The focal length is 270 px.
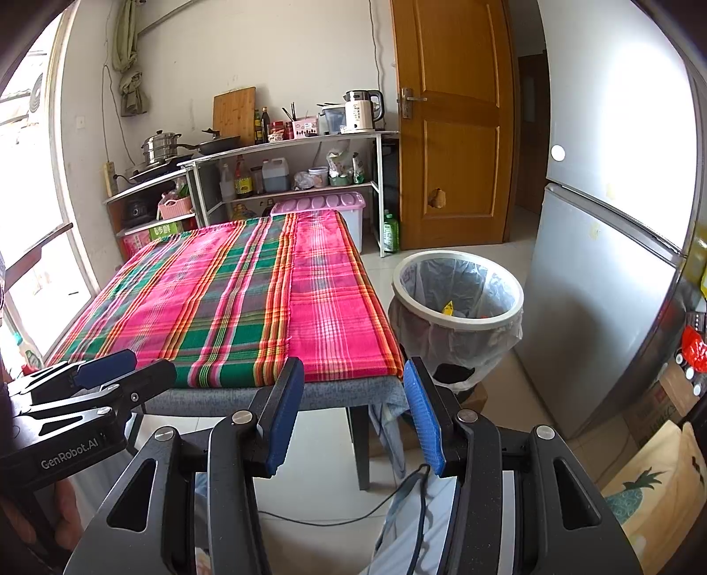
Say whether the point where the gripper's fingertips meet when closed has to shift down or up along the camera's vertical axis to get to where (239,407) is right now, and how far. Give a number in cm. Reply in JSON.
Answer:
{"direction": "down", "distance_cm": 7.1}

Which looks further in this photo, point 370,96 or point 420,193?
point 420,193

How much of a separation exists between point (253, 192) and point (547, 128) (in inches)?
113.10

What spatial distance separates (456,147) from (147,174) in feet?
5.952

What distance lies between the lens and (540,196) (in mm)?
2263

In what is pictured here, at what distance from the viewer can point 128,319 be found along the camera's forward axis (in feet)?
1.106

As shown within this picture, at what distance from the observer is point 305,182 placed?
1.560 meters

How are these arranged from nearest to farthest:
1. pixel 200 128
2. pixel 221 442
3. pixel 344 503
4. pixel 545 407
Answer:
pixel 221 442
pixel 344 503
pixel 545 407
pixel 200 128

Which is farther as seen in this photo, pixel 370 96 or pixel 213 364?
pixel 370 96

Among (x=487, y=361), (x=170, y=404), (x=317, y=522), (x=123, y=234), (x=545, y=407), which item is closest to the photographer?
(x=170, y=404)

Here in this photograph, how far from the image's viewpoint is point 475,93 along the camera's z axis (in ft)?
3.697

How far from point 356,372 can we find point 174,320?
278 millimetres

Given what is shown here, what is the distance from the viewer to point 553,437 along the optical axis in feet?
0.192

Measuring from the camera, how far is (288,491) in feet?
1.817

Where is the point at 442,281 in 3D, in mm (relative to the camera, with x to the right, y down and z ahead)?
(200, -37, 577)

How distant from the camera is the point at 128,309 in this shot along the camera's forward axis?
1.198ft

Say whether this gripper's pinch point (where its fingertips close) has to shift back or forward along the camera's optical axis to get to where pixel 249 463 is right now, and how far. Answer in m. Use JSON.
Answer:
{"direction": "back", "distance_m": 0.068}

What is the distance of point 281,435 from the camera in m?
0.078

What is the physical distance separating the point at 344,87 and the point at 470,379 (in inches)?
71.29

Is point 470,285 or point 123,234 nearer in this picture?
point 470,285

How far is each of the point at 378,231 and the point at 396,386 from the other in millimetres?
1528

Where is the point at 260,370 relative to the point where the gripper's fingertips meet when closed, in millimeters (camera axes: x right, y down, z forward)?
(-89, 34, 115)

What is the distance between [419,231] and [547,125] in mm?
2124

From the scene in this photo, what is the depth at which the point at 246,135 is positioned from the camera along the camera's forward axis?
4.612 feet

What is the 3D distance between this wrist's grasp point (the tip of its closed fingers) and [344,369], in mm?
122

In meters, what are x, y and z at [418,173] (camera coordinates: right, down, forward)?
(0.375, -0.703, 1.400)

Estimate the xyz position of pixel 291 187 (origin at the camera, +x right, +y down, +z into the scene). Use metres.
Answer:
(-0.383, -0.703, 1.609)
